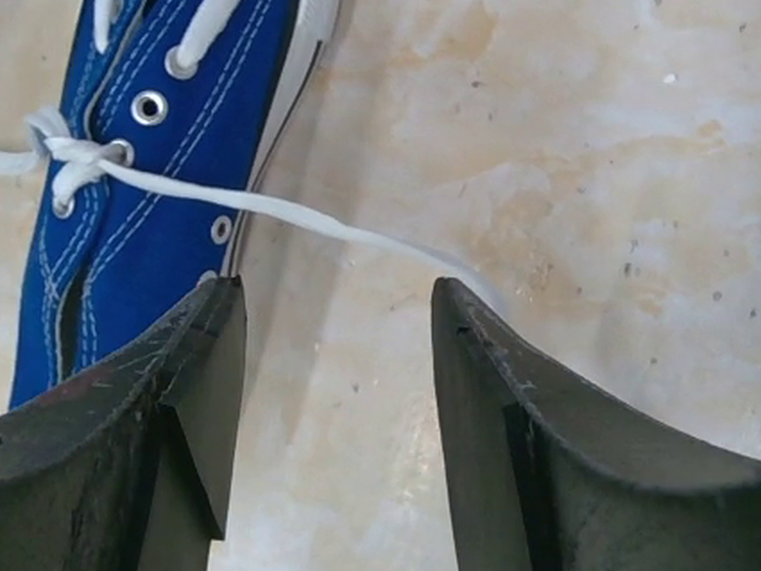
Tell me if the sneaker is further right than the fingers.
Nope.

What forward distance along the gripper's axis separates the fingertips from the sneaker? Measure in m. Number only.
0.099

